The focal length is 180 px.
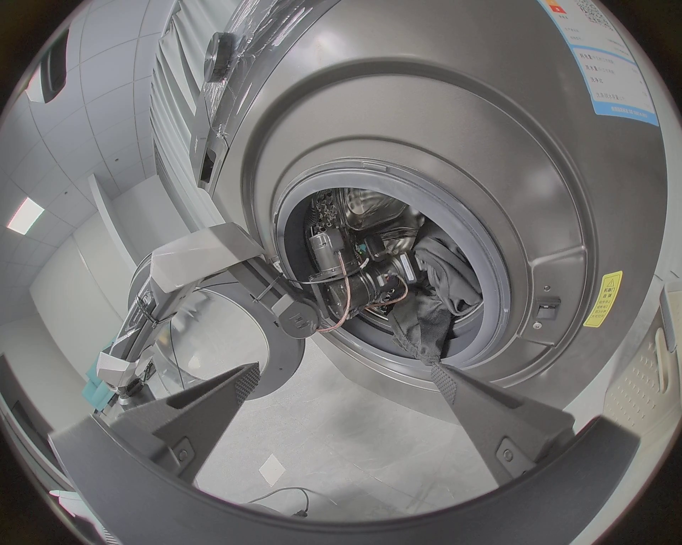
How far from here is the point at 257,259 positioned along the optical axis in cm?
22.8

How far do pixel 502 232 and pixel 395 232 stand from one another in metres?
0.384

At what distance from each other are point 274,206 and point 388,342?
30.6 cm

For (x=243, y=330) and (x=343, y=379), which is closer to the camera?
(x=243, y=330)

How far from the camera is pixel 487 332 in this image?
0.482 feet

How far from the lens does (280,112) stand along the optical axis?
0.420 feet

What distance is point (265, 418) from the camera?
620 mm

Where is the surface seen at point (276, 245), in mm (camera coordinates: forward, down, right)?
(283, -43, -103)

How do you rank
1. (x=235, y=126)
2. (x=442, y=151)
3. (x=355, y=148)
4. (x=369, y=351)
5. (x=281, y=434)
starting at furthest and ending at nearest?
(x=281, y=434) > (x=369, y=351) > (x=235, y=126) > (x=355, y=148) > (x=442, y=151)

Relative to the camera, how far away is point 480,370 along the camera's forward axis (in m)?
0.186

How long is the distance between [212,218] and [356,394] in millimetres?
1751

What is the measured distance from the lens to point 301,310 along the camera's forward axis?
0.775 ft

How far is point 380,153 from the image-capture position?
0.386ft

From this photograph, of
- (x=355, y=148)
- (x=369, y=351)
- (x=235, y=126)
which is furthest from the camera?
(x=369, y=351)

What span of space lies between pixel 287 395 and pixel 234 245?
2.469 feet

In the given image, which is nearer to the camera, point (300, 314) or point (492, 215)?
point (492, 215)

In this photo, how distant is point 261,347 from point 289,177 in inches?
13.86

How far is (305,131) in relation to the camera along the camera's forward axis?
135 mm

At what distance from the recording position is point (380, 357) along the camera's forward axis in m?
0.334

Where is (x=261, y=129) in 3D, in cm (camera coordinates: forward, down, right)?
(14.9, -14.5, -8.0)

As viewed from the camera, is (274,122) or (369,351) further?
(369,351)

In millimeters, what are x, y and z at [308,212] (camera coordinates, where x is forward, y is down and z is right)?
(274, -92, -50)

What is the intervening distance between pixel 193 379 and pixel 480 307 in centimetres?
65.5
